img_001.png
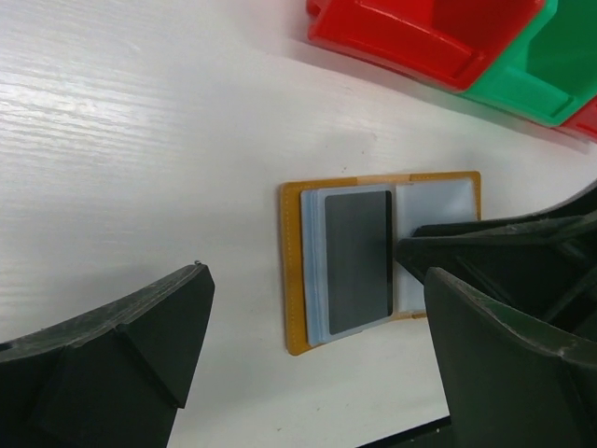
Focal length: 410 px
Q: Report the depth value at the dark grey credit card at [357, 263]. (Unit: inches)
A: Somewhere near 10.0 inches.
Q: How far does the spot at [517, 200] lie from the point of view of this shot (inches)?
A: Approximately 14.1 inches.
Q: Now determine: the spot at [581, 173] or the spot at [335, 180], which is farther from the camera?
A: The more distant is the spot at [581, 173].
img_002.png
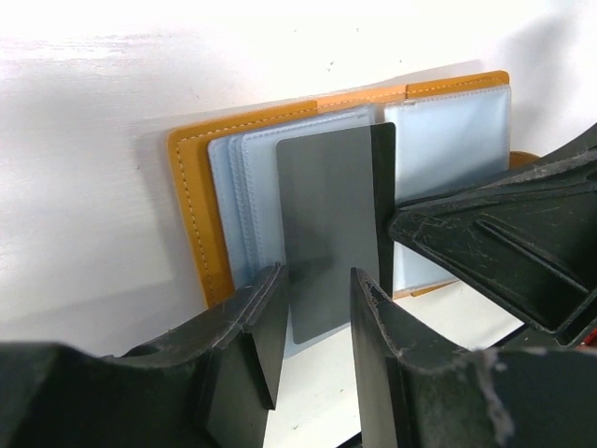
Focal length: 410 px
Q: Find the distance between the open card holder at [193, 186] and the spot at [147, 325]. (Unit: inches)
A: Just about 2.0 inches.
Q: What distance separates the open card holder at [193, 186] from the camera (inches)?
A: 5.3 inches.
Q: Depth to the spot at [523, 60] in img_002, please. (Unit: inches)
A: Roughly 8.5 inches from the viewpoint.
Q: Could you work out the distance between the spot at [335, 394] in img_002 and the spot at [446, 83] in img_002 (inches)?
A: approx 6.4 inches
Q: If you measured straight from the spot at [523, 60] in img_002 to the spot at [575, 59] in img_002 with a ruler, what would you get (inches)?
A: Close to 2.3 inches.
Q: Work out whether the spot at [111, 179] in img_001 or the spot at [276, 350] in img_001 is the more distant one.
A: It would be the spot at [276, 350] in img_001.
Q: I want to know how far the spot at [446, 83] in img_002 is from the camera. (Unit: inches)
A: Around 7.3 inches.
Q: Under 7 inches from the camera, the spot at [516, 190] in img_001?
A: no
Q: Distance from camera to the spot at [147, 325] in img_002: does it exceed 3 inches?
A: yes
